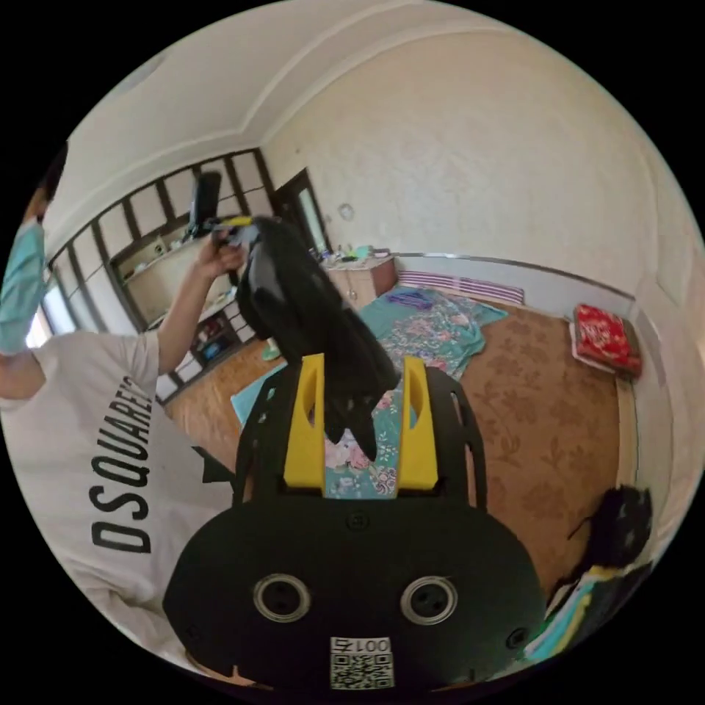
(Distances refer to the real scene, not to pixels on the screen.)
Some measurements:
Q1. Measure point 517,255 to point 175,413, straight line.
A1. ~4.34 m

Q2. Would point 269,355 be more than 1 m from the camera in this shot? Write 1 for yes and 0 for no.
A2. 1

Q3. Determine the distance from point 383,183 to point 512,463.
A3. ~2.37 m

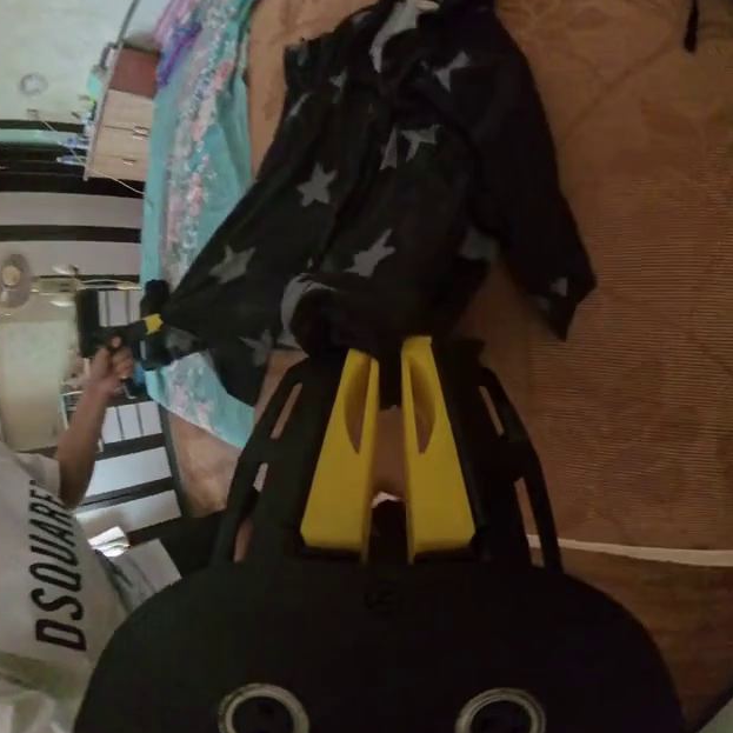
Q4. Measure point 539,62 to point 640,361, straight line.
A4. ~0.31 m

Q5. Would point 547,65 be more than 0.5 m from the camera in this shot? Write 1 for yes and 0 for no.
A5. 0

Q6. Determine the distance from point 547,65 to point 544,417.
A6. ~0.35 m

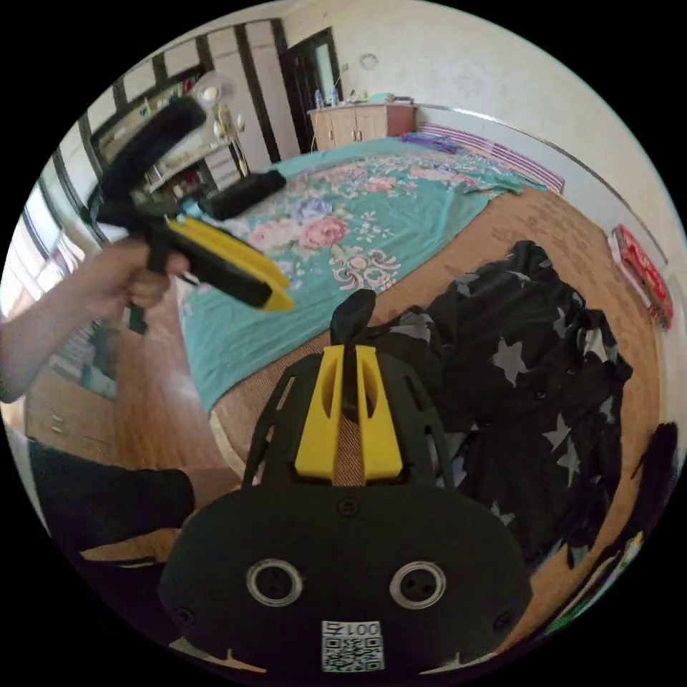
Q7. Measure point 352,468 to point 293,459, straight line.
A7. ~0.16 m

Q8. Would point 293,459 be more than 0.03 m from the camera in this shot? Write 1 for yes and 0 for no.
A8. 1

Q9. Determine the distance from point 250,336 to point 451,235.
A9. ~0.45 m

